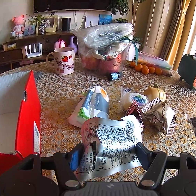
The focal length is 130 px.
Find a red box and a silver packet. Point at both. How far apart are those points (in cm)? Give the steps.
Red box: pixel (27, 116), depth ≈ 16.8 cm
Silver packet: pixel (111, 142), depth ≈ 12.5 cm
Offset across the image ≈ 13.0 cm
Depth offset = 16.8 - 12.5 = 4.3 cm
Distance = √(offset across the image² + depth offset²) = √(13.0² + 4.3²) = 13.7 cm
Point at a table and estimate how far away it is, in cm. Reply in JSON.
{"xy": [59, 96], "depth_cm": 35.5}
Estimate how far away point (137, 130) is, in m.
0.160
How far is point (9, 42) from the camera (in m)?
1.218
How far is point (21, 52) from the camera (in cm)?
133.1
